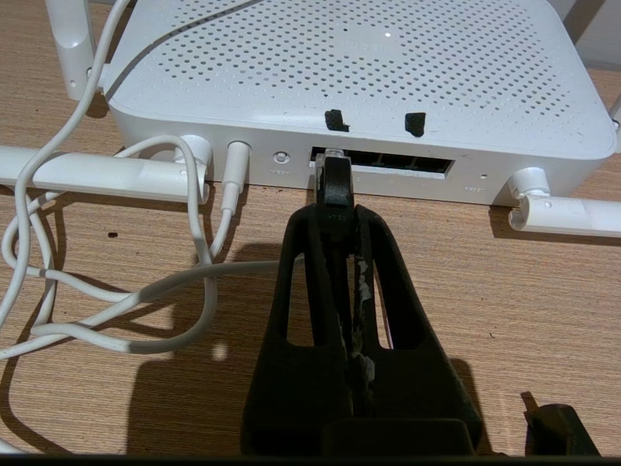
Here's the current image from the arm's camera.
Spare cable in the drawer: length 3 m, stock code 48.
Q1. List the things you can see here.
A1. There is a white router with antennas, white cables, a black gripper and a wooden surface.

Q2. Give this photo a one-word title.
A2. Router

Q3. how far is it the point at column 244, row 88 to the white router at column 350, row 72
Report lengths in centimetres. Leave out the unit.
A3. 4.3

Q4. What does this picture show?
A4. A black gripper is reaching toward the ports on the back of a white router that sits on a wooden surface.

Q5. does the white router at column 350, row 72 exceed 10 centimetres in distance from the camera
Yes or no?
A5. yes

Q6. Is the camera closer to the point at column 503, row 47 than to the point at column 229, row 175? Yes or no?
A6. no

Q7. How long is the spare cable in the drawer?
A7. The spare cable in the drawer is 3 m long.

